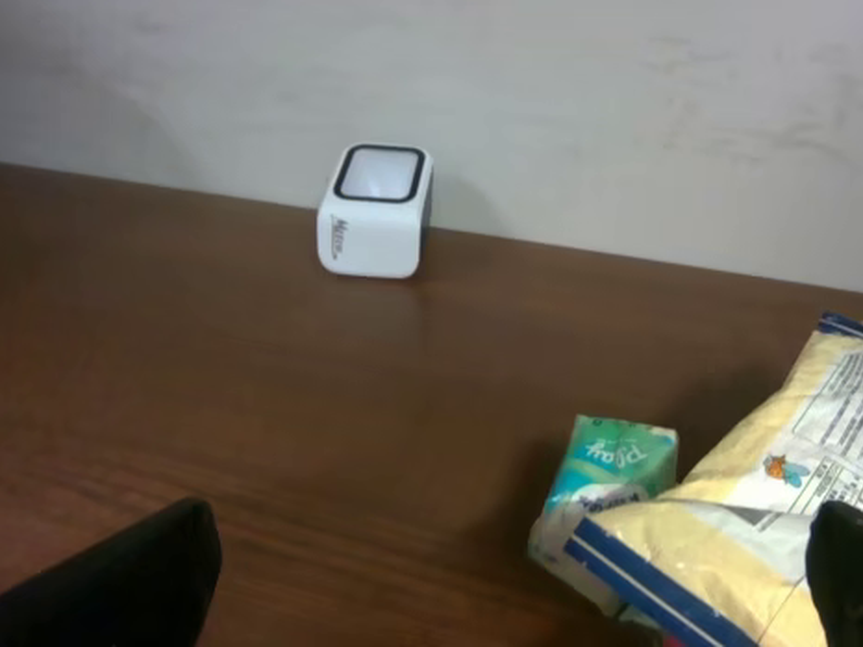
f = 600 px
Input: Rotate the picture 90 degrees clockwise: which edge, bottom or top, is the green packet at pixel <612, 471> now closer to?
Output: bottom
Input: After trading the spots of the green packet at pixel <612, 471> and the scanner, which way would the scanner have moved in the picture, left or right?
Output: right
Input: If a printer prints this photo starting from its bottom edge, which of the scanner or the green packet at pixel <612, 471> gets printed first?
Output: the green packet
